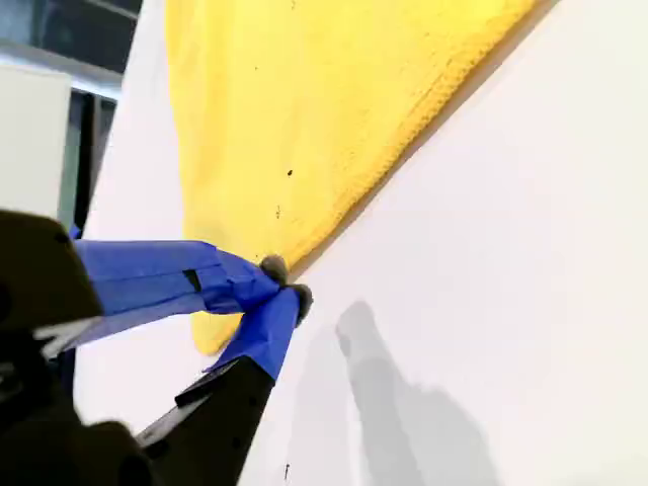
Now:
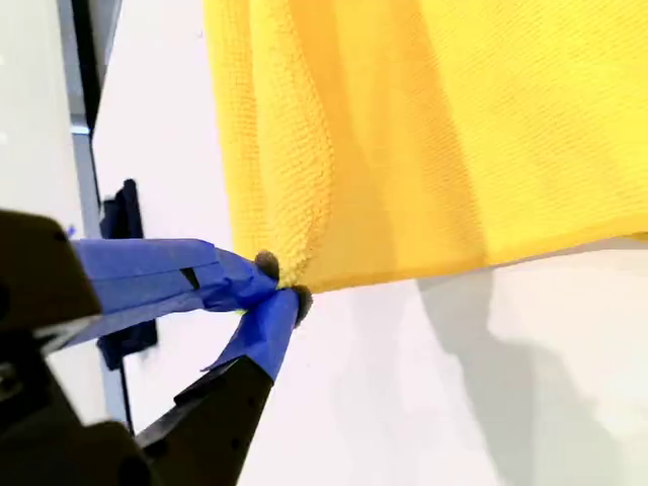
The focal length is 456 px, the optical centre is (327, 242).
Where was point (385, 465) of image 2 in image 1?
out of view
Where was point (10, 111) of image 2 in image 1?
out of view
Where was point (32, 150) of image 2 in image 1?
out of view
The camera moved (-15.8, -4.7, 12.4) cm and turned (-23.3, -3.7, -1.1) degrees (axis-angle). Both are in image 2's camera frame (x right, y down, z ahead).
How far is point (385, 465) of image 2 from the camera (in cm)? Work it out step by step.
In image 1: out of view, so can't triangulate
Estimated depth ~ 25.0 cm
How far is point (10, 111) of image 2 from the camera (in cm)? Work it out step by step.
In image 1: out of view, so can't triangulate
Estimated depth ~ 92.2 cm
